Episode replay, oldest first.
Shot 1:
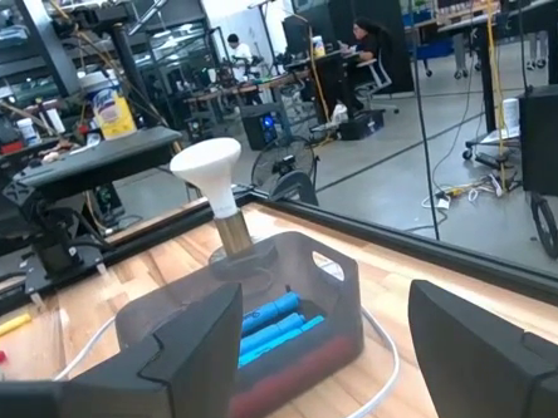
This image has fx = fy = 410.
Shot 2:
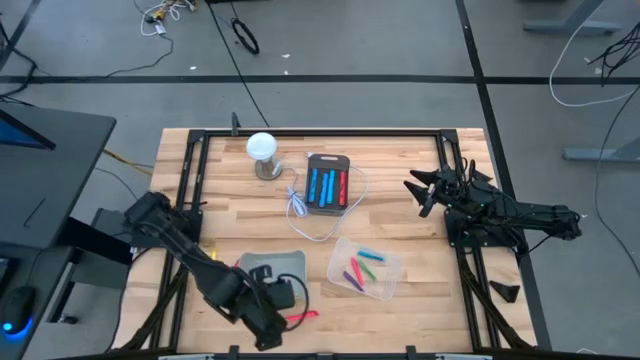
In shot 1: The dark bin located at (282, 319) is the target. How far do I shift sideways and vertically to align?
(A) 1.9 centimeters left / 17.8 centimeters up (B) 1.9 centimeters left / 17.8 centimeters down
(B) 1.9 centimeters left / 17.8 centimeters down

